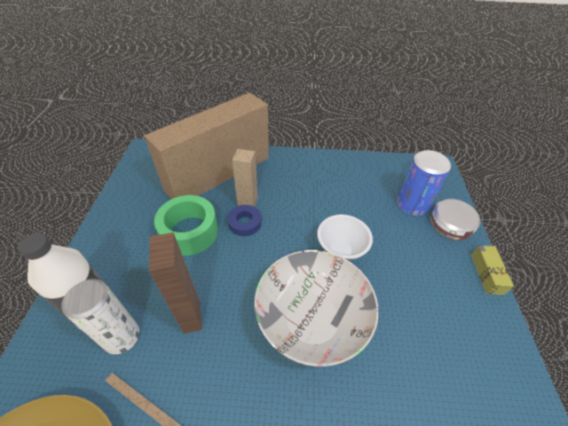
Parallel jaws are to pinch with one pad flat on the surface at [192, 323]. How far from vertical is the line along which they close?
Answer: Approximately 90 degrees.
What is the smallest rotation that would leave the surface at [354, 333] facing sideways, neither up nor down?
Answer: Approximately 43 degrees.
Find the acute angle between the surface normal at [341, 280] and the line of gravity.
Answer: Approximately 49 degrees.
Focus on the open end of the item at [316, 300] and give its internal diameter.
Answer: Approximately 0.176 m.
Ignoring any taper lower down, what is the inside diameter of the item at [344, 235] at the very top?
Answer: Approximately 0.087 m.
